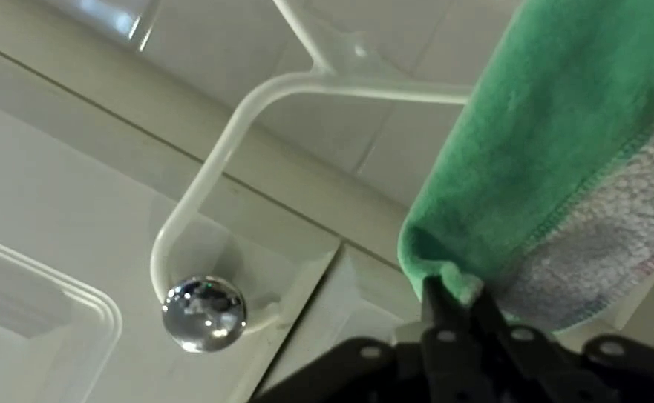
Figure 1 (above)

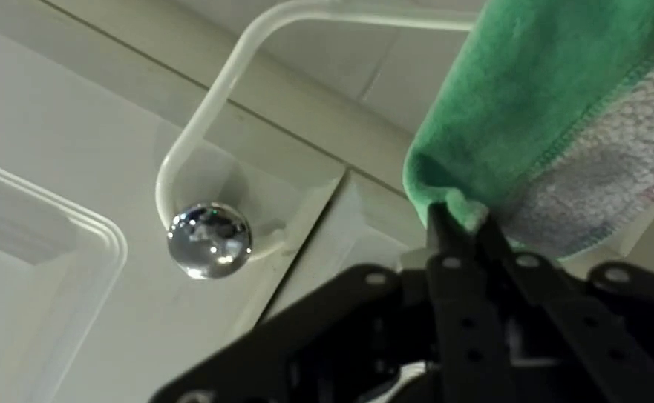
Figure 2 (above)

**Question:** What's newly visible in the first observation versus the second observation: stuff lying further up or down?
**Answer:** up

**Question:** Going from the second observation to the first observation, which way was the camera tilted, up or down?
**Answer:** up

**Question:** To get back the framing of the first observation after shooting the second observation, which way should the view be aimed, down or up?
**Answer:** up

